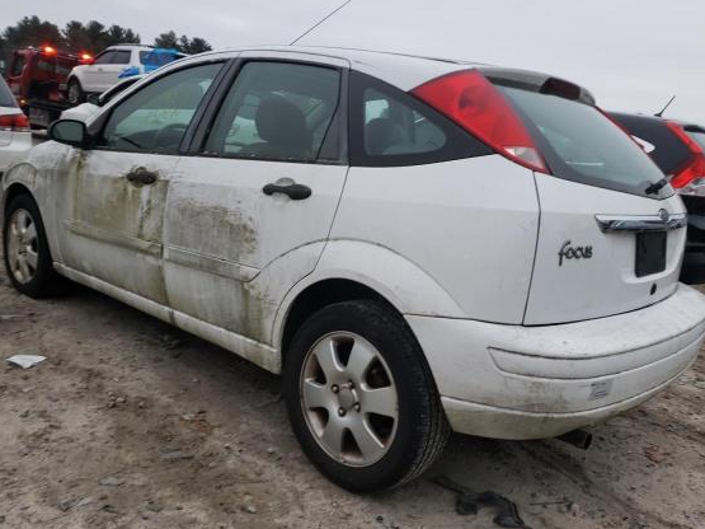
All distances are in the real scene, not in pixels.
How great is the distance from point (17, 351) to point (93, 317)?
0.63 meters

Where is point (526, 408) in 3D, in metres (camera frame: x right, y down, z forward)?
(0.56, 0.47, 2.00)

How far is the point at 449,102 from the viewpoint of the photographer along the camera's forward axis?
220 cm

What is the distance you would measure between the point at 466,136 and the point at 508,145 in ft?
0.48

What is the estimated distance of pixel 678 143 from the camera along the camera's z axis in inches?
182

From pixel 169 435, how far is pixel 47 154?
7.35 ft

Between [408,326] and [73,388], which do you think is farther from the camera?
[73,388]

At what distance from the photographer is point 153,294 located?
324 cm

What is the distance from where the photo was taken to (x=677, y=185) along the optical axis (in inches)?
176

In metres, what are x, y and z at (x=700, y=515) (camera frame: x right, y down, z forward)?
(1.43, 1.03, 2.52)

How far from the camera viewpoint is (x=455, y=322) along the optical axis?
2.01m

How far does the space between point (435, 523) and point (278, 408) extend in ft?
3.48

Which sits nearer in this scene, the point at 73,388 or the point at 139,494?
the point at 139,494

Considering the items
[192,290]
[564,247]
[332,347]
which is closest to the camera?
[564,247]

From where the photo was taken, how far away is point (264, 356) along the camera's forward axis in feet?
8.83

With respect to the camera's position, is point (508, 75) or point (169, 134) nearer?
point (508, 75)

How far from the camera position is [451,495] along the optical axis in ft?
8.13

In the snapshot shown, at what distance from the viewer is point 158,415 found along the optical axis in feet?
9.60

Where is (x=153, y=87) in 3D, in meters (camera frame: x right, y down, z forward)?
(-1.12, -0.99, 3.51)

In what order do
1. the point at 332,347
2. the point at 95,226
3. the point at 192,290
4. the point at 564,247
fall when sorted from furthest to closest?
the point at 95,226, the point at 192,290, the point at 332,347, the point at 564,247

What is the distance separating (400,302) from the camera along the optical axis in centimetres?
213

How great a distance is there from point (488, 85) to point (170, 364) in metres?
2.30

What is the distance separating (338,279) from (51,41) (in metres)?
68.4
